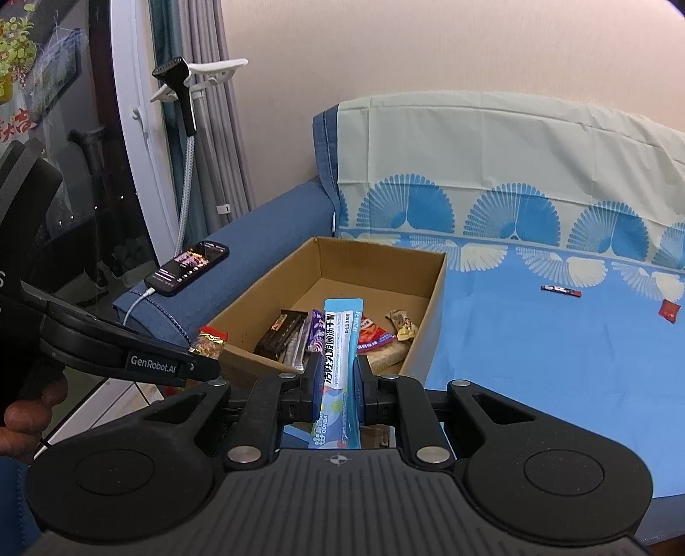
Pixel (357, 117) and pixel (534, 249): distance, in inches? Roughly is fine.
Approximately 24 in
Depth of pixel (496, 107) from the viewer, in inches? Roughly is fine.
Approximately 26 in
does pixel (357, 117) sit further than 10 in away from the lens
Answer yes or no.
Yes
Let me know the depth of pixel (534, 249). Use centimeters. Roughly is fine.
Approximately 73 cm
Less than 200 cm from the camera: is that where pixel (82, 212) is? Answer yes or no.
Yes
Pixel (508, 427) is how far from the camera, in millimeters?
Approximately 61 mm
